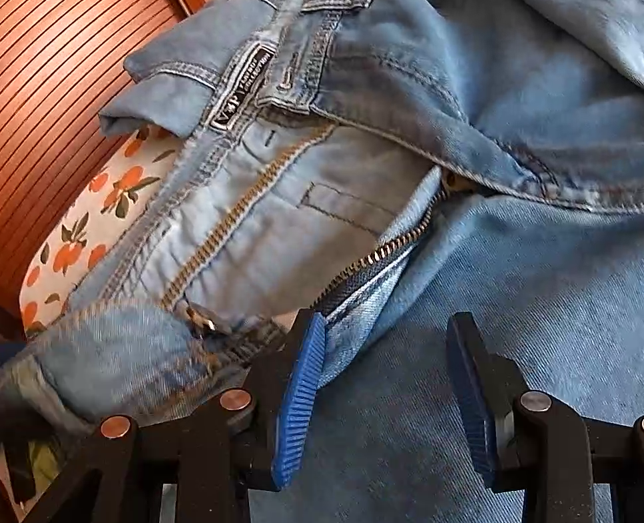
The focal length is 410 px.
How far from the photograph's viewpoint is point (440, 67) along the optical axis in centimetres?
17.1

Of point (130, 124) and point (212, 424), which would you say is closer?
point (212, 424)

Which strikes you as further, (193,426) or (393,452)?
(393,452)

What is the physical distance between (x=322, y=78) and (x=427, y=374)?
16.1 centimetres

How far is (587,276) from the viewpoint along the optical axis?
4.16 inches

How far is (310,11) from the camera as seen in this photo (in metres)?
0.223

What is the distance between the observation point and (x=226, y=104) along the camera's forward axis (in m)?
0.234

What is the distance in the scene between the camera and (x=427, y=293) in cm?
12.4

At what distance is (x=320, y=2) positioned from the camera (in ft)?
0.723

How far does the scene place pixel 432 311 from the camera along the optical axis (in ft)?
0.394

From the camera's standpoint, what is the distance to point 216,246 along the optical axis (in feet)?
0.619

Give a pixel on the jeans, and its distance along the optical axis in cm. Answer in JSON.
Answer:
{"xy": [522, 179], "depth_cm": 13.8}

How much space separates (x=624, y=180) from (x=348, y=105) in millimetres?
128

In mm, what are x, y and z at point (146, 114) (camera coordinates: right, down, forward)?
(-114, -90, 238)

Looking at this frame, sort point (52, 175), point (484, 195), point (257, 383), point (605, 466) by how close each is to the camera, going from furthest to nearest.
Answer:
point (52, 175) → point (484, 195) → point (257, 383) → point (605, 466)

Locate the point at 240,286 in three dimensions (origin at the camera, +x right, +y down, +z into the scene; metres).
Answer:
(-0.034, 0.011, 0.172)

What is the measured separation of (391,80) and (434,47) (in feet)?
0.096
